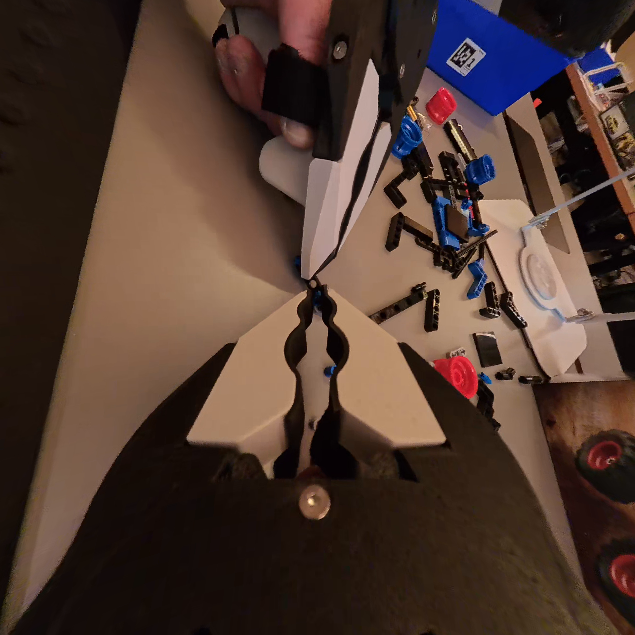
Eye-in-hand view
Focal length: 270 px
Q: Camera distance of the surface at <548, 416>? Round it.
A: 26 cm
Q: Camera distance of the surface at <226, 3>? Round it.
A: 15 cm
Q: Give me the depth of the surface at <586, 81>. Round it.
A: 140 cm
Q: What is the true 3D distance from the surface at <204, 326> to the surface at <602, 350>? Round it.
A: 56 cm
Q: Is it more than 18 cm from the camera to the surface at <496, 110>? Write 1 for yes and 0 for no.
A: 1
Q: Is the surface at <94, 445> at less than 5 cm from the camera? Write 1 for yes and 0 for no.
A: 0
